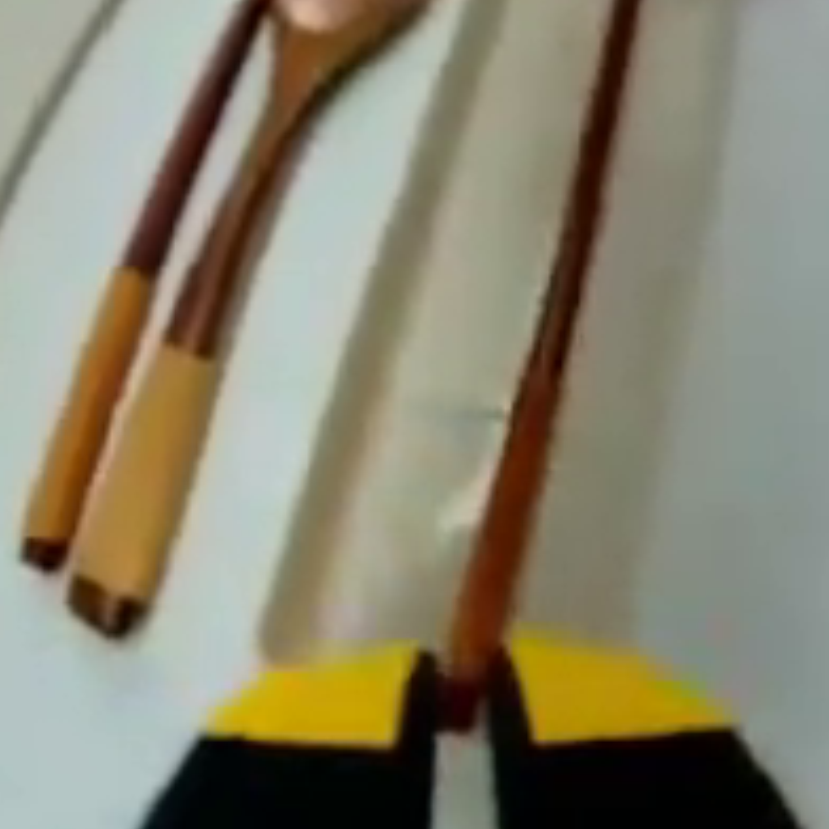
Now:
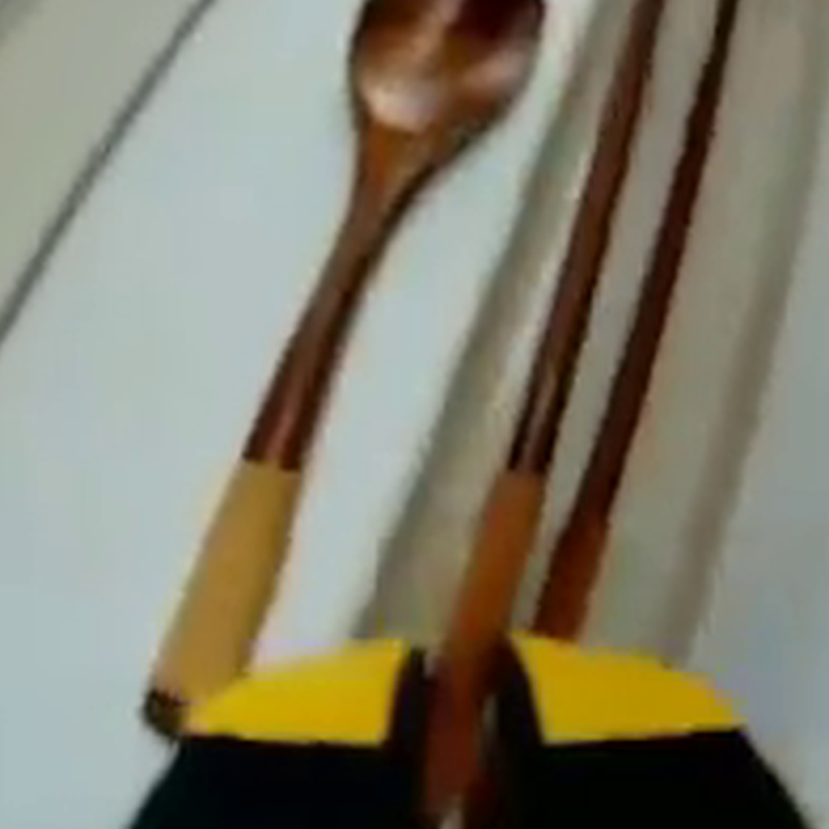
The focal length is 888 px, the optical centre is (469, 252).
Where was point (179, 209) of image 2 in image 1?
[126, 134]
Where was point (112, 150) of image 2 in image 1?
[63, 89]
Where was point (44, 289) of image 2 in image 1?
[6, 224]
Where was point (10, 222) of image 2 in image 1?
out of view
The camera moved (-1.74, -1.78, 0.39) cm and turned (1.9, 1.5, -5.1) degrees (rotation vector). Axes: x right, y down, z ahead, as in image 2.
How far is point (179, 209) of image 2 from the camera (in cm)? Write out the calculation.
In image 1: (126, 134)
Lens distortion: too large to triangulate
Depth by eye ≈ 17.9 cm
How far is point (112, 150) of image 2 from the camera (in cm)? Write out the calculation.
In image 1: (63, 89)
Lens distortion: too large to triangulate
Depth by eye ≈ 18.5 cm
